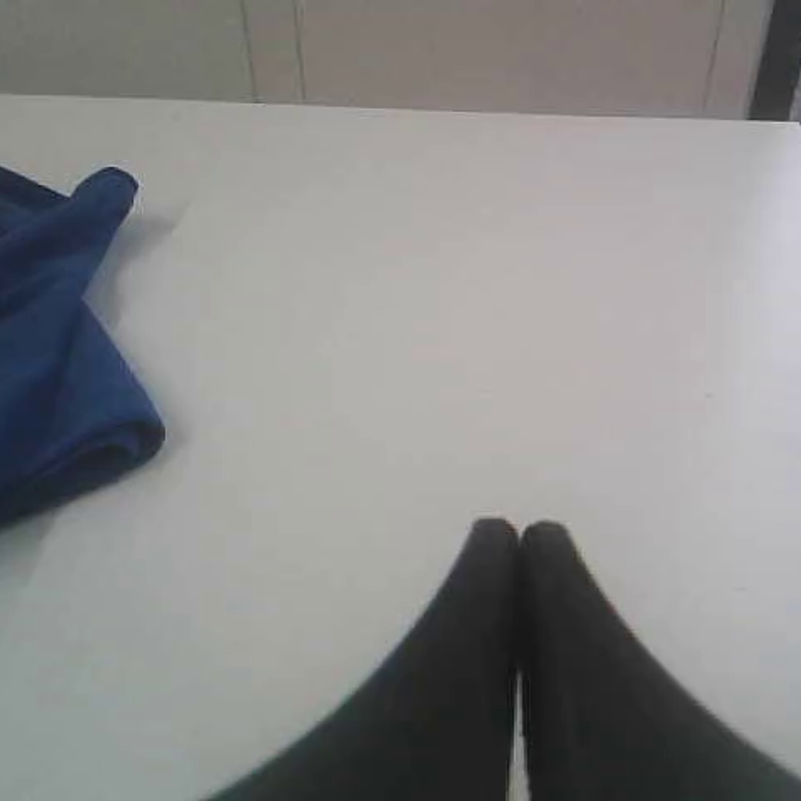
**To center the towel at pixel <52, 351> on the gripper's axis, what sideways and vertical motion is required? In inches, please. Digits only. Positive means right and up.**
(-8.3, -2.2)

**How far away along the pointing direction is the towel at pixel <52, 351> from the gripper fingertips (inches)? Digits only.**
10.3

